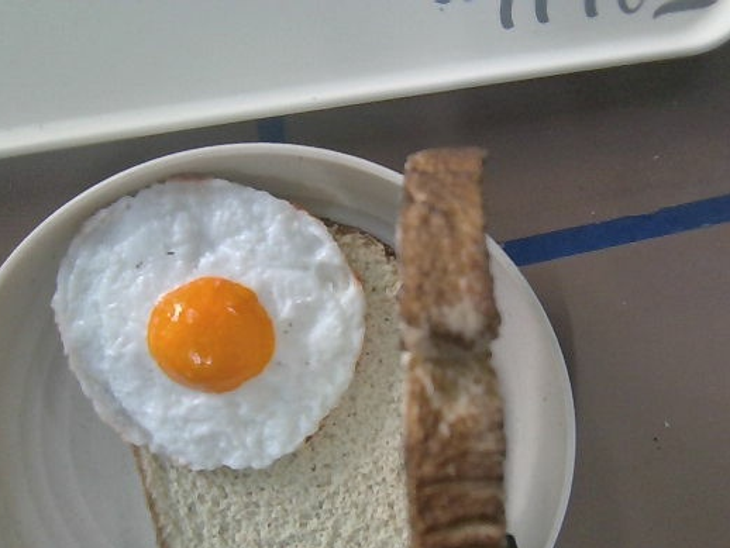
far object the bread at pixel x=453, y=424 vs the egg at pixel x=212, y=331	the egg
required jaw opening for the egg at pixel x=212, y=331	3.6 inches
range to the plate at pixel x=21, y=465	8.2 inches
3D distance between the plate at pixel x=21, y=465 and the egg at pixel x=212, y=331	3.3 inches
